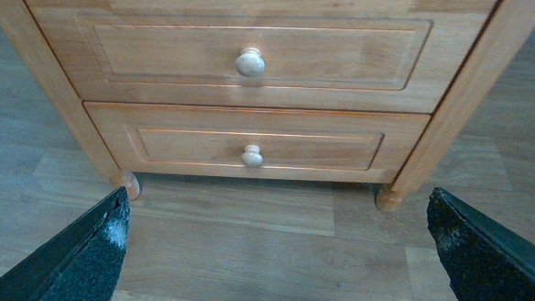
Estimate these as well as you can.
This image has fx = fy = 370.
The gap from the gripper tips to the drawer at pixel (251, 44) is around 234mm.
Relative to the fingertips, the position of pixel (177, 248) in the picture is lower.
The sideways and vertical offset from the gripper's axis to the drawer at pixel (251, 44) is 1mm to the left and 37mm down.
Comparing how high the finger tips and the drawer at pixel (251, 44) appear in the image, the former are lower.
